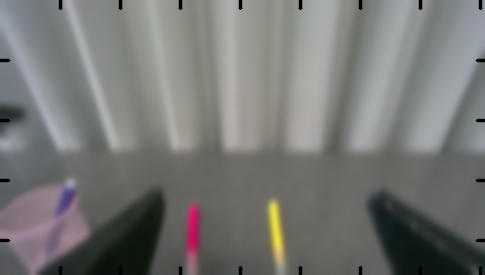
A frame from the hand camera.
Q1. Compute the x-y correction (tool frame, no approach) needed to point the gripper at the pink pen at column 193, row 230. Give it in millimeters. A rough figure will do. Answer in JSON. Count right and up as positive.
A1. {"right_mm": -92, "up_mm": -237}

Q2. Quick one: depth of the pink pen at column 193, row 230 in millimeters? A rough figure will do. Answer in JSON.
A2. {"estimate_mm": 361}

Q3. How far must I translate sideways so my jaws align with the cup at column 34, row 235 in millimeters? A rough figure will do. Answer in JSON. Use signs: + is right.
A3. {"right_mm": -246}

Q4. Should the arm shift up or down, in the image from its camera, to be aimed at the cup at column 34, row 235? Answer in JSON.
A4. {"estimate": "down"}

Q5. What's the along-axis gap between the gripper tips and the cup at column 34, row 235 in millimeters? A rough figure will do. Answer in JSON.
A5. {"estimate_mm": 79}

